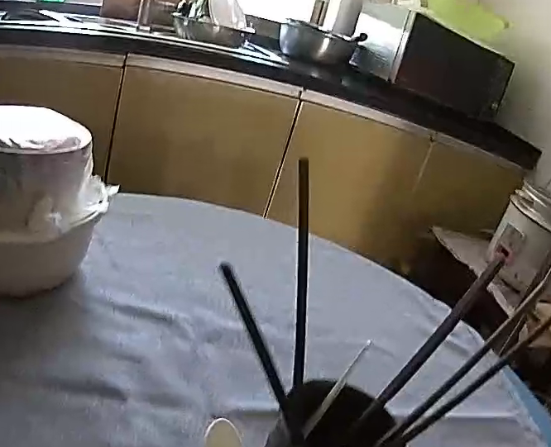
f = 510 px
Depth reading at the spot at <219, 77>? 1.152 meters
Camera-to-spot at <202, 367> range? 0.428 meters
When you look at this picture and think about how far things are from the camera, which would you say is nearer, the spot at <256, 42> or the spot at <344, 111>? the spot at <344, 111>
